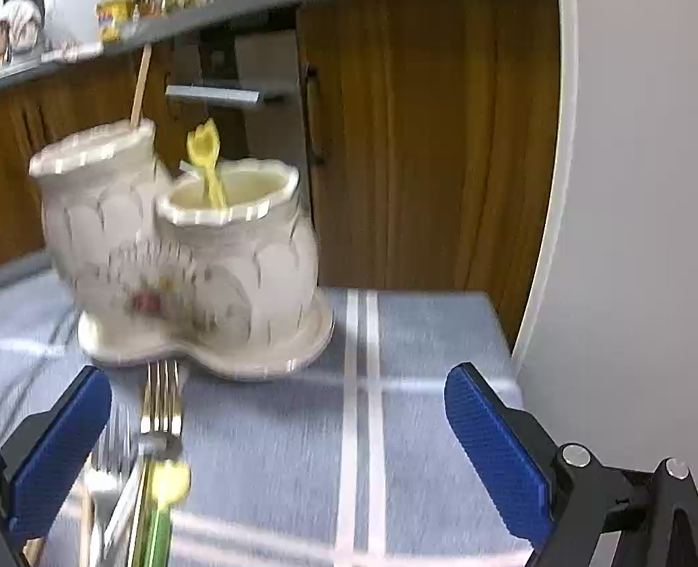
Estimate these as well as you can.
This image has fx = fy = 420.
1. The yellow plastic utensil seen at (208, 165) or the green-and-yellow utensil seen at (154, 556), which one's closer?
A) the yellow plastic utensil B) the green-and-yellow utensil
B) the green-and-yellow utensil
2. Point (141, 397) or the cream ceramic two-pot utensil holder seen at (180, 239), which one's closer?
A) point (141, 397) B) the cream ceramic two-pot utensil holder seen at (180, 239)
B) the cream ceramic two-pot utensil holder seen at (180, 239)
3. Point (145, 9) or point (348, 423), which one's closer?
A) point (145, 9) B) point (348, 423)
B) point (348, 423)
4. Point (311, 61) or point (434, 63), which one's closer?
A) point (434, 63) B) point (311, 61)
A) point (434, 63)
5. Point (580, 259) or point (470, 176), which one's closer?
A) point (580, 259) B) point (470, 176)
A) point (580, 259)
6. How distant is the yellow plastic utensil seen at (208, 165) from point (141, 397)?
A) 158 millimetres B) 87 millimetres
A) 158 millimetres
